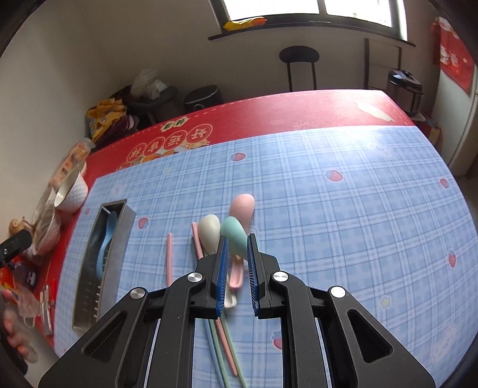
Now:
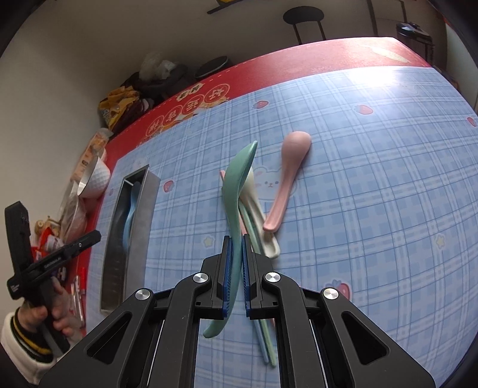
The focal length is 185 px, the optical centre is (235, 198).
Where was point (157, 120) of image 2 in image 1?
[139, 146]
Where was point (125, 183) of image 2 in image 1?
[102, 209]
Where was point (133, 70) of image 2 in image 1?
[126, 82]
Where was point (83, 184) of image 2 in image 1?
[61, 195]
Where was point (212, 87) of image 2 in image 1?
[196, 125]
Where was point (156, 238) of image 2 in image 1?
[128, 271]
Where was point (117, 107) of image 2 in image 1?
[103, 119]
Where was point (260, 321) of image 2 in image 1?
[217, 355]
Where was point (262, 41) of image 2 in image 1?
[253, 76]
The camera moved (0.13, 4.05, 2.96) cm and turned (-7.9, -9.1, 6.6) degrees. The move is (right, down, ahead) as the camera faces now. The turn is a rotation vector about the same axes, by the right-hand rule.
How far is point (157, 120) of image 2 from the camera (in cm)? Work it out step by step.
Same point in image 1: (139, 146)
Lens distortion: too large to triangulate
Depth ≈ 49.9 cm
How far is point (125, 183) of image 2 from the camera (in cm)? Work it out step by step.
Same point in image 1: (102, 209)
Lens distortion: too large to triangulate
Depth ≈ 34.4 cm
